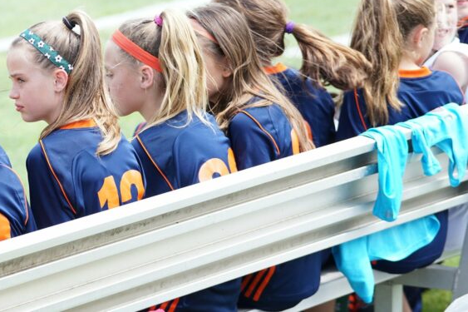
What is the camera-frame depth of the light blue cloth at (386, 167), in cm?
703.1
